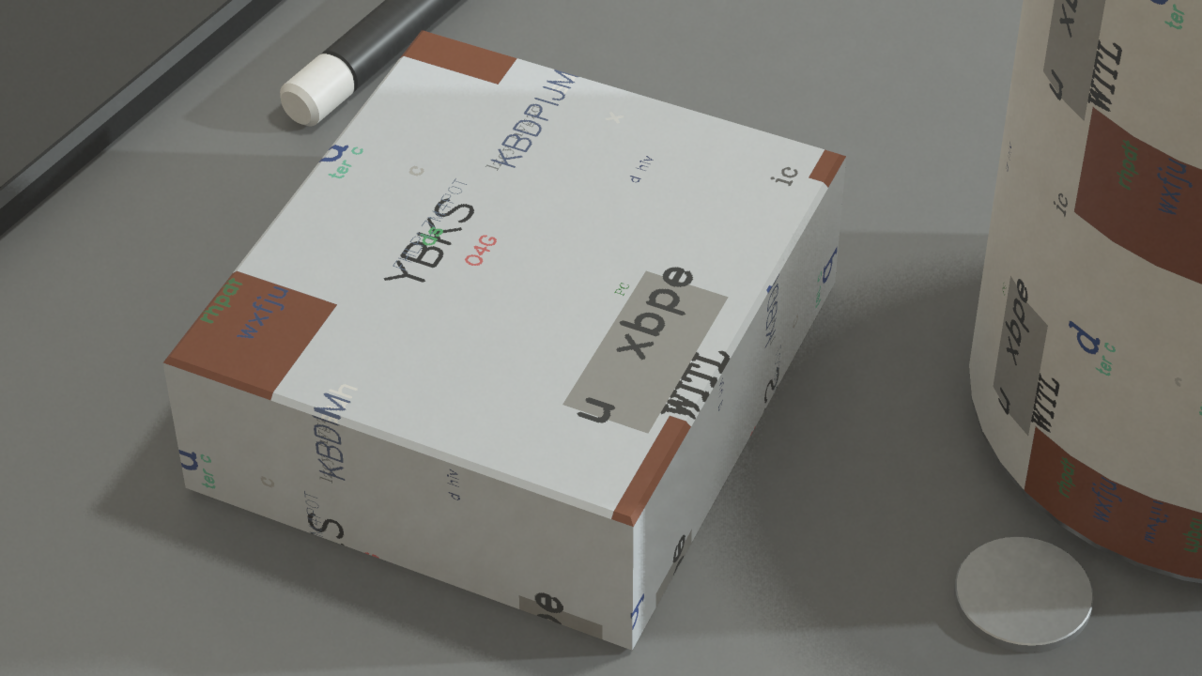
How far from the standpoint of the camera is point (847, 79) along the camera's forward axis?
440 millimetres

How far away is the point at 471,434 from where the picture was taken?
1.140ft

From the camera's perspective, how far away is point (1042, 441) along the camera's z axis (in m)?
0.361

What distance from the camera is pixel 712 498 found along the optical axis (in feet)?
1.224

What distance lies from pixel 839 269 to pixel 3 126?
5.39 inches

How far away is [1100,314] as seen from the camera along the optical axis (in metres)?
0.337

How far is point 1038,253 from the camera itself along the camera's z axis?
343 mm

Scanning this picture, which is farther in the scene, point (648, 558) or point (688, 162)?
point (688, 162)

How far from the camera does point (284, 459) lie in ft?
1.185

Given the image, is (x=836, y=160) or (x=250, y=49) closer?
(x=836, y=160)

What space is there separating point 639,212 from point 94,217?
0.096 m

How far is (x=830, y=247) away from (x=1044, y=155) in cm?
6.6

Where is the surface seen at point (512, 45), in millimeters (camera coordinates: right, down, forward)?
(-15, -50, 446)

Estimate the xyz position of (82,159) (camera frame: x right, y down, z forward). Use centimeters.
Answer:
(-8.4, -2.9, 42.2)

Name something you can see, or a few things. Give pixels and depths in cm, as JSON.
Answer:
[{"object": "coin", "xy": [1024, 594], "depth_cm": 36.2}]

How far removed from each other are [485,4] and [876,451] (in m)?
0.120

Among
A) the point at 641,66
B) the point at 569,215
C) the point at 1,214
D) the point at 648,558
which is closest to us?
the point at 648,558

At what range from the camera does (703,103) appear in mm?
436
